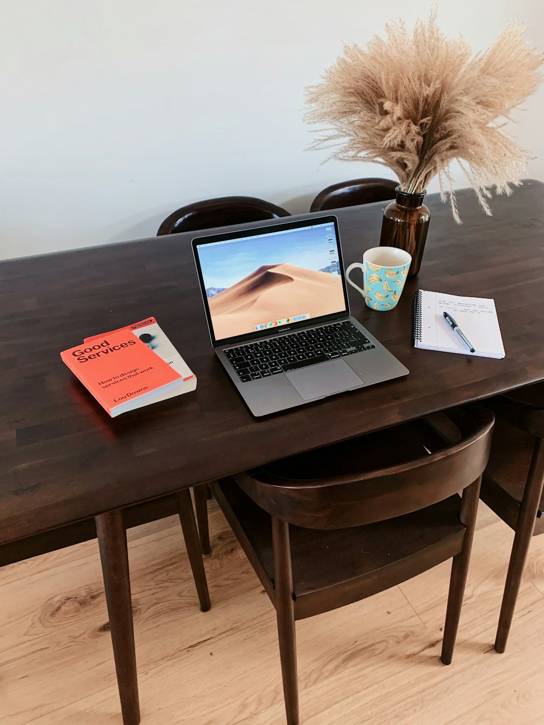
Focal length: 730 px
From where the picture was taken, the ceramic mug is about 4.8 feet away.
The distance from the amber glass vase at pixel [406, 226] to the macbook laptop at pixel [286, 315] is 1.2 feet.
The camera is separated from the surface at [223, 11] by 6.6 feet.
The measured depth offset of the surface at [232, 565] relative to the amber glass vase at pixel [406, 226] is 0.9 feet.
